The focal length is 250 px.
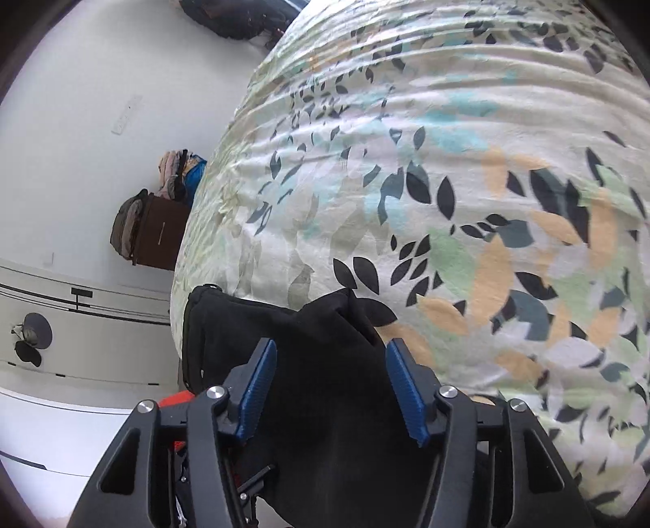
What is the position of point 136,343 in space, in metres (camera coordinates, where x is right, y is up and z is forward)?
(-1.597, -0.533, 1.580)

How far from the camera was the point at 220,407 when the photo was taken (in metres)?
0.072

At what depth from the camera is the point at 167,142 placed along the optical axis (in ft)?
4.444

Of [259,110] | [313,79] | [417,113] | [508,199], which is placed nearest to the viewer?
[508,199]

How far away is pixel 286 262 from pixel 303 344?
11.2cm

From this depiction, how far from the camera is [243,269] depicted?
337 mm

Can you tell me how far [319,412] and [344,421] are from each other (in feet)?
0.080

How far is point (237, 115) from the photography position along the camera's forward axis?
55.0 centimetres

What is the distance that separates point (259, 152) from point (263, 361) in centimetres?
40.4

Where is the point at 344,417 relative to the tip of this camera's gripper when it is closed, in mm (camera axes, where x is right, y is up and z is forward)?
(10, -62, 31)

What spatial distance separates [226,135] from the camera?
56.3cm

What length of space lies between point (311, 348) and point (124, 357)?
2.250 metres

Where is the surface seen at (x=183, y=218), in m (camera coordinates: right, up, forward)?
(-0.889, 0.375, 1.314)

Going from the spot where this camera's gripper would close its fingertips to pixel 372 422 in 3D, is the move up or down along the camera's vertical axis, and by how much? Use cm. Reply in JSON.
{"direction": "down", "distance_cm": 5.9}

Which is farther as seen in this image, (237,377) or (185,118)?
(185,118)

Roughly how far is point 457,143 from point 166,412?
9.87 inches

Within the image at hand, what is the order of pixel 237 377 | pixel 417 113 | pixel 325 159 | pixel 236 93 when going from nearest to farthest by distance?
pixel 237 377, pixel 417 113, pixel 325 159, pixel 236 93

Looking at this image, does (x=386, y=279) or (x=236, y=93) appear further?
(x=236, y=93)

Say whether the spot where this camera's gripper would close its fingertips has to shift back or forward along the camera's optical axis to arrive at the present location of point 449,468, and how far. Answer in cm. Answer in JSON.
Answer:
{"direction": "back", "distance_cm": 8.1}

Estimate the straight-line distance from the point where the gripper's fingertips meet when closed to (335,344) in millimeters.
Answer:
39

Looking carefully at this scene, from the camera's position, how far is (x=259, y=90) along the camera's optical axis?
50.1 cm

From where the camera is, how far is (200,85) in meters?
1.327

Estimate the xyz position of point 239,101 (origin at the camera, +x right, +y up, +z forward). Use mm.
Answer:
(-754, 1501, 1614)

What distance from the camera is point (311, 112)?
31.1 centimetres

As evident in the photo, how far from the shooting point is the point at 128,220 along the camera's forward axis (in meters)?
1.162

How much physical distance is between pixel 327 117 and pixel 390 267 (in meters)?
0.233

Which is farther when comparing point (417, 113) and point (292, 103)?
point (292, 103)
